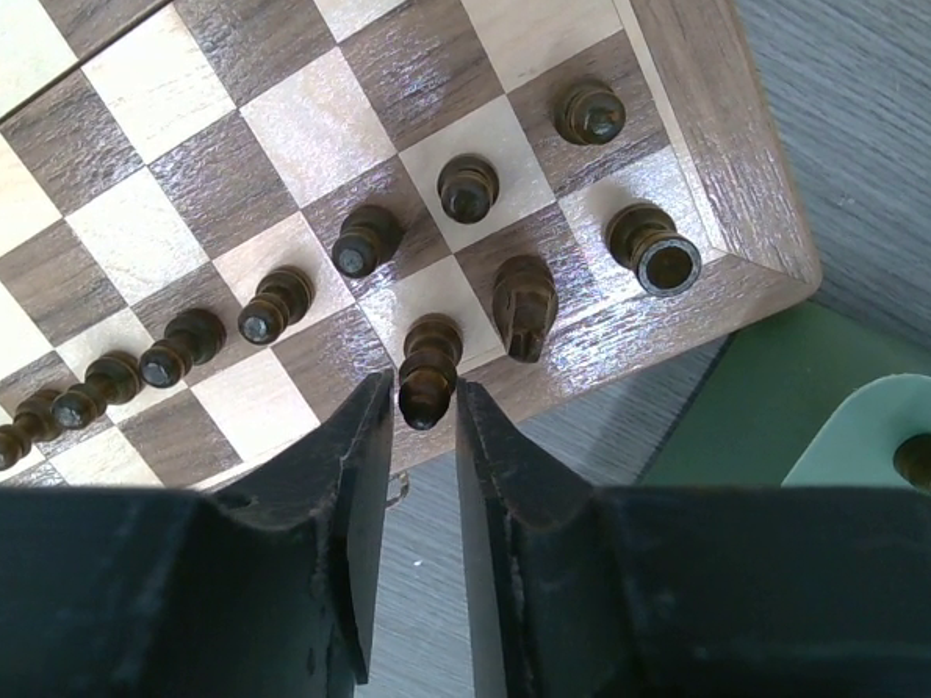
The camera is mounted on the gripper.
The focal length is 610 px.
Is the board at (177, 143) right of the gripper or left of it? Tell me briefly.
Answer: I'd say left.
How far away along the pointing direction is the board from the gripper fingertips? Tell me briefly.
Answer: The board is 5.6 centimetres ahead.
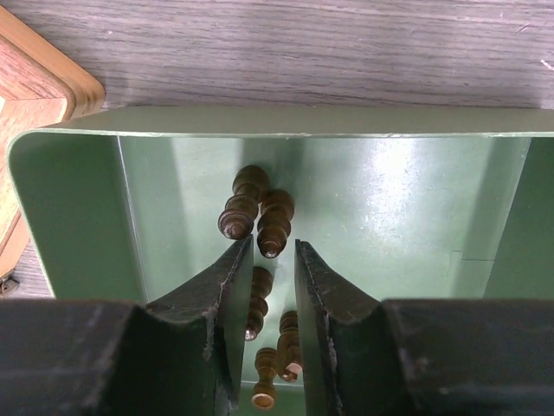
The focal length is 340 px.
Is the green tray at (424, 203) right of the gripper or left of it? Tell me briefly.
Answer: I'd say right.
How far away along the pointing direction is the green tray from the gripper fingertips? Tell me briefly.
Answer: The green tray is 2.4 centimetres ahead.
